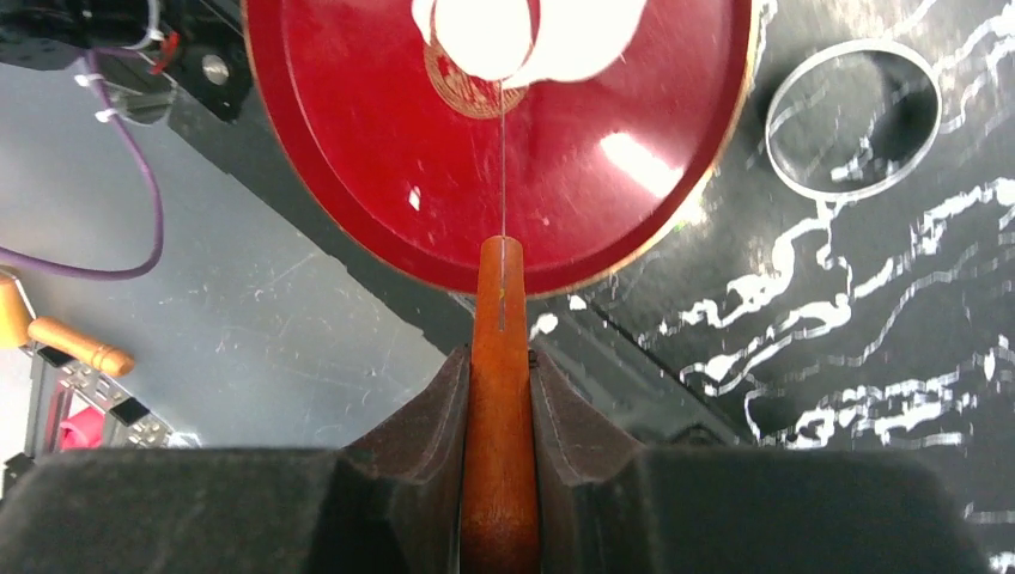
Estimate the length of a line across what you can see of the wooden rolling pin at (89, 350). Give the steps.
Real size ≈ 12.3 cm
Endpoints: (31, 322), (130, 370)
Size in pixels = √((130 - 31)² + (370 - 322)²) = 110 px
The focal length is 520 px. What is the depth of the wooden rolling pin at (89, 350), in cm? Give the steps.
Depth = focal length × real size / size in pixels = 520 × 12.3 / 110 = 58.1 cm
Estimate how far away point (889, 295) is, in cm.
29.5
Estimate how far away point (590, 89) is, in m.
0.296
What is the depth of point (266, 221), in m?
0.428
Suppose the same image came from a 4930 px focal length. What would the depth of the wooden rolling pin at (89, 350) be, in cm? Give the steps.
Depth = focal length × real size / size in pixels = 4930 × 12.3 / 110 = 551.3 cm
